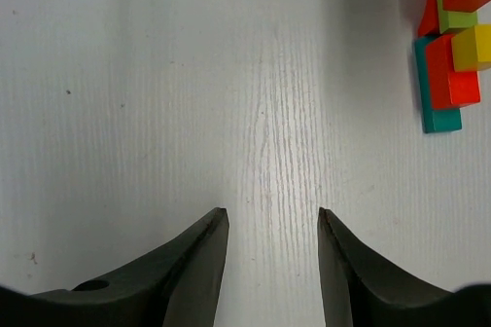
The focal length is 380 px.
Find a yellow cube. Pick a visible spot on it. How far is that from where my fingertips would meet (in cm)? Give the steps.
Where the fingertips would meet: at (271, 218), depth ≈ 14.9 cm
Yellow cube: at (480, 46), depth ≈ 24.5 cm
Forward = object depth − fingertip depth = 24.5 − 14.9 = 9.6 cm
Right of the fingertips ≈ 13.2 cm
Down from the fingertips ≈ -10.1 cm
Total distance = √(forward² + right² + down²) = √(9.6² + 13.2² + (-10.1)²) = 19.2 cm
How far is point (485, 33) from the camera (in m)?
0.246
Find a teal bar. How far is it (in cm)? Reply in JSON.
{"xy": [438, 121], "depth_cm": 29.3}
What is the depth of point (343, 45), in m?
0.291
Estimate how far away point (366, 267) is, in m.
0.091
